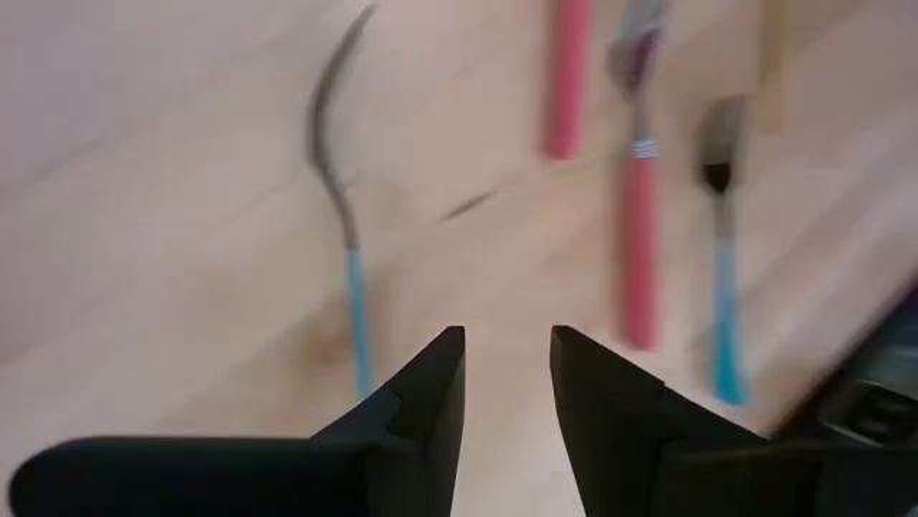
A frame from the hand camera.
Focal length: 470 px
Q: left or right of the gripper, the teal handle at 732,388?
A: Right
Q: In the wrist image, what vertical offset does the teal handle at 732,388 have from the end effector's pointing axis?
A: Down by 10.7 cm
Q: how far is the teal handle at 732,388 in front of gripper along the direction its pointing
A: 13.4 cm
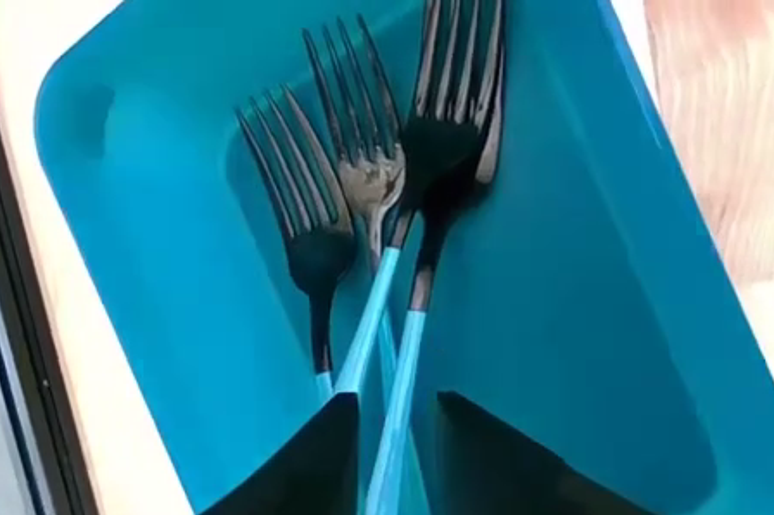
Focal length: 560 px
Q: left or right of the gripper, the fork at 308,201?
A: Left
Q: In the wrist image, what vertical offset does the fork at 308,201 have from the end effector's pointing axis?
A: Up by 2.9 cm
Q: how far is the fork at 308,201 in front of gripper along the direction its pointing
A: 8.7 cm
